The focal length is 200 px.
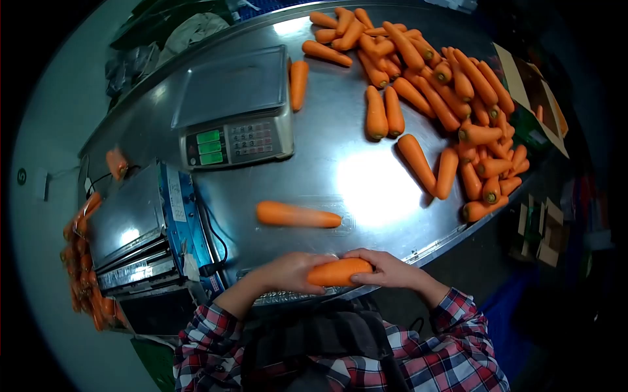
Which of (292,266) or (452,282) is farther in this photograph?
(452,282)

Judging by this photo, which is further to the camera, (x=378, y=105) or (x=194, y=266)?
(x=378, y=105)

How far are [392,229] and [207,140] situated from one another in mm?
532

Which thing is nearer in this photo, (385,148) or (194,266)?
(194,266)

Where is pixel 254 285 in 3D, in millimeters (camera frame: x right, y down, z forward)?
(-101, 143, 290)

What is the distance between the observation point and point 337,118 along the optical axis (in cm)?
52.5

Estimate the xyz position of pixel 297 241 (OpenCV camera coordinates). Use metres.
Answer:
(-0.050, 0.108, 0.481)

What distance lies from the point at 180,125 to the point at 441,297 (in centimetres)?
70.9

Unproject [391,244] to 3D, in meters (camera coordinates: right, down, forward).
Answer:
(0.184, 0.121, 0.471)

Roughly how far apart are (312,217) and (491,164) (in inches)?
21.14

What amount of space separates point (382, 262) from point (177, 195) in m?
0.469

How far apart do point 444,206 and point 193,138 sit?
0.719 meters

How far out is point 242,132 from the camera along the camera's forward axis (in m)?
0.461

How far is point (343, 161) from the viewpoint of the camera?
50.7cm

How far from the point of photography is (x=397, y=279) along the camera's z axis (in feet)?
0.984

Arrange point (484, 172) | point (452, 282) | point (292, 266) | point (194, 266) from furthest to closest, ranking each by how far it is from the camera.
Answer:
point (452, 282) > point (484, 172) > point (194, 266) > point (292, 266)

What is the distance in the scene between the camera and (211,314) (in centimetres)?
24.7

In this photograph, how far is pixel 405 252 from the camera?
46.6 centimetres

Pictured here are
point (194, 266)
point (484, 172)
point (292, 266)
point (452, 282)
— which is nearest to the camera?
point (292, 266)

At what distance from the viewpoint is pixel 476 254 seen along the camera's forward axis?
3.654 ft

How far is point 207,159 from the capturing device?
1.586 ft

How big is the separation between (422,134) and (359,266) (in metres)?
0.443

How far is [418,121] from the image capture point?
550 mm
